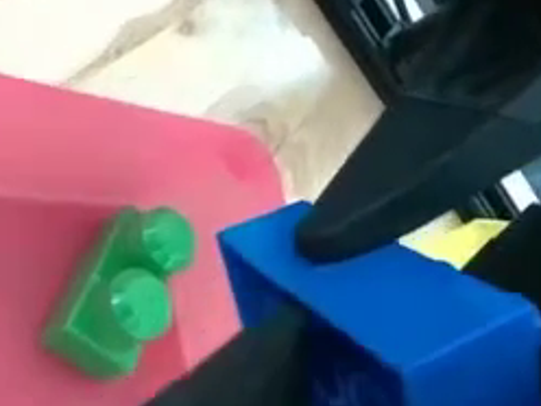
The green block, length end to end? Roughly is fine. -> That's around 7 centimeters.
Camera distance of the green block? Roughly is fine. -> Approximately 26 centimeters.
